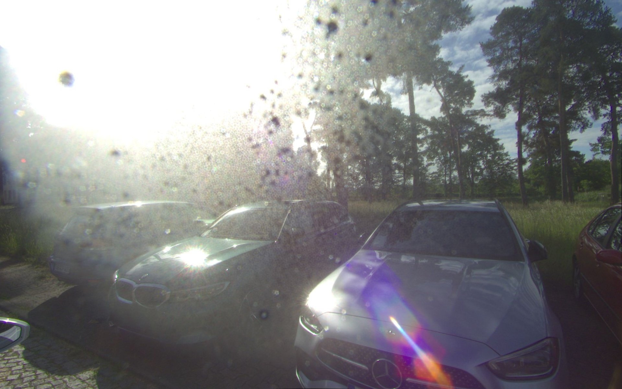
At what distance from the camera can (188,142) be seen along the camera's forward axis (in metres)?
24.2

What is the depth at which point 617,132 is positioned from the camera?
111ft

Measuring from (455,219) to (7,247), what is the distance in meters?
11.1

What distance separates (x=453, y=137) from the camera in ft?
137

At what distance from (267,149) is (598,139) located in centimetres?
3475

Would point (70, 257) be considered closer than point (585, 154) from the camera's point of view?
Yes

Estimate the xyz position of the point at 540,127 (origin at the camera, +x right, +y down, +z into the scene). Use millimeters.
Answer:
(27921, -8532, 38782)

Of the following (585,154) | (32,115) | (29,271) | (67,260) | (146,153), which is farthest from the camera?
(585,154)

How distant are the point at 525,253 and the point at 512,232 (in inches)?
11.8

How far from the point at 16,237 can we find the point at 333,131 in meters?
9.05

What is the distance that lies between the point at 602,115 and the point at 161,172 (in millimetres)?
44924

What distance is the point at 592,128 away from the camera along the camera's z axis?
1465 inches

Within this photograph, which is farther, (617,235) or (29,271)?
(29,271)

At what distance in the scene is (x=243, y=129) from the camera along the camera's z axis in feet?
28.3

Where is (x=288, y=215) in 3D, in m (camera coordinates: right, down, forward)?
(-0.33, 0.21, 4.55)

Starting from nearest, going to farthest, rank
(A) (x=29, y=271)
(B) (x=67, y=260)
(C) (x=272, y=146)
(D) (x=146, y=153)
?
1. (B) (x=67, y=260)
2. (A) (x=29, y=271)
3. (C) (x=272, y=146)
4. (D) (x=146, y=153)

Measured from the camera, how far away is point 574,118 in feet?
128

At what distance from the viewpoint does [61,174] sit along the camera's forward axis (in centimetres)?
6354

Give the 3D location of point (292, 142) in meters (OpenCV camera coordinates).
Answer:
(-1.44, -4.23, 24.31)

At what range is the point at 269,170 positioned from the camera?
83.6 feet

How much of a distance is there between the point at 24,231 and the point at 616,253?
13397mm

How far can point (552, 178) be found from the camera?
4015cm

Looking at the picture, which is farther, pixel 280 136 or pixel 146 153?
pixel 146 153
